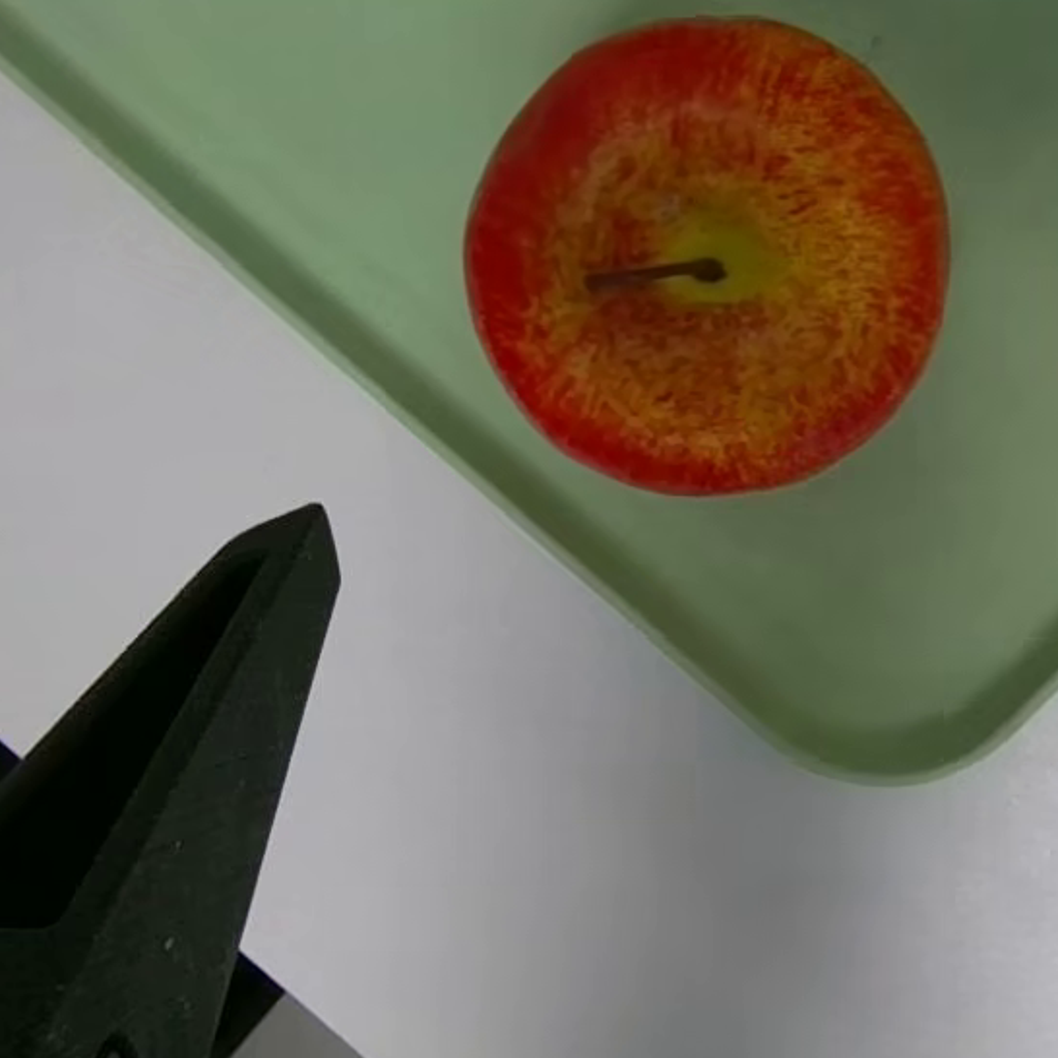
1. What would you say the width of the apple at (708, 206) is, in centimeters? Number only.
7.3
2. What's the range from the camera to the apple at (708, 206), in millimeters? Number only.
185
